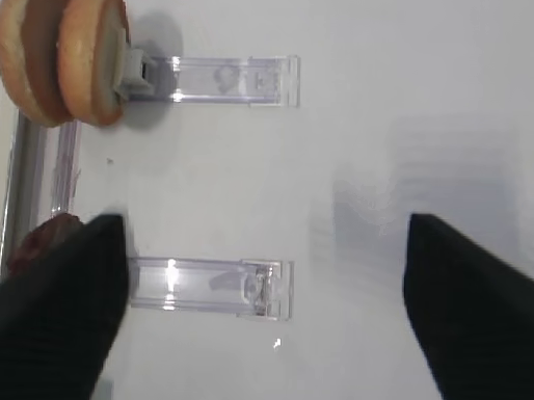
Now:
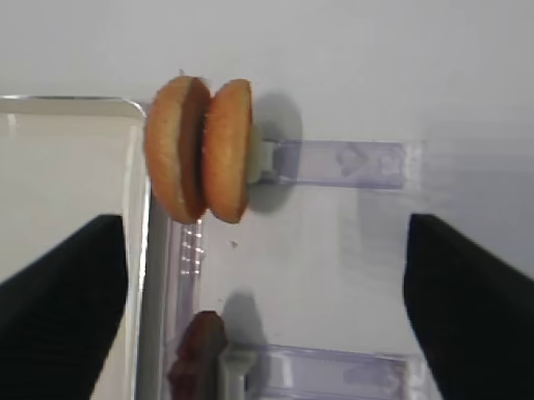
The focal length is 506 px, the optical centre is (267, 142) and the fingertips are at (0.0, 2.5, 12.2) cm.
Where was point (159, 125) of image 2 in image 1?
[5, 10]
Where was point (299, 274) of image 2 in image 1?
[173, 188]
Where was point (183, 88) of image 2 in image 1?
out of view
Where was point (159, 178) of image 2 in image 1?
[4, 65]
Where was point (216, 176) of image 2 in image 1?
[67, 67]
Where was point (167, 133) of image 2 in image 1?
[11, 16]
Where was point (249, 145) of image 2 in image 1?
[111, 46]
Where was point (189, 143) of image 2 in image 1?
[43, 38]
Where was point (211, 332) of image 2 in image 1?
[66, 232]
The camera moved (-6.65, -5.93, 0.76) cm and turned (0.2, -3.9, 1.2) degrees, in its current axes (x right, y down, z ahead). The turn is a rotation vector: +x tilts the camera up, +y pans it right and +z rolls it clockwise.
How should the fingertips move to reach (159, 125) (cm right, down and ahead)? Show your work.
Same point in image 1: (5, 10)
Lens distortion: small
With the camera's turn undone = (5, 10) rotated by (-0.2, 3.9, -1.2) degrees = (45, 21)
Parallax in x = 45 − 159 = -114 px
Pixels from centre = 45 − 267 = -222 px
Depth = (focal length × move right − pixels from centre × move ahead) / parallax = (506 × (-6.65) − (-222) × 0.76) / (-114) = (-3364.9 − (-168.72)) / (-114) = -3196.18 / (-114) = 28.0 cm
Right of the camera = (x − centre x) × depth / focal length = (159 − 267) × 28.0 / 506 = -6.0 cm
Down from the camera = (y − centre y) × depth / focal length = (125 − 142) × 28.0 / 506 = -0.9 cm
From the fingertips = (right, down, depth) − fingertips = (-6.0, -0.9, 28.0) − (0.0, 2.5, 12.2) = (-6.0, -3.4, 15.8) cm
If I closed now, would that point be between the fingertips? no
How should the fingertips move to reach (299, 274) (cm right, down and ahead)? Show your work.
Same point in image 1: (173, 188)
Lens distortion: small
With the camera's turn undone = (173, 188) rotated by (-0.2, 3.9, -1.2) degrees = (209, 191)
Parallax in x = 209 − 299 = -90 px
Pixels from centre = 209 − 267 = -58 px
Depth = (focal length × move right − pixels from centre × move ahead) / parallax = (506 × (-6.65) − (-58) × 0.76) / (-90) = (-3364.9 − (-44.08)) / (-90) = -3320.82 / (-90) = 36.9 cm
Right of the camera = (x − centre x) × depth / focal length = (299 − 267) × 36.9 / 506 = 2.3 cm
Down from the camera = (y − centre y) × depth / focal length = (274 − 142) × 36.9 / 506 = 9.6 cm
From the fingertips = (right, down, depth) − fingertips = (2.3, 9.6, 36.9) − (0.0, 2.5, 12.2) = (2.3, 7.1, 24.7) cm
If I closed now, would that point be between the fingertips? no
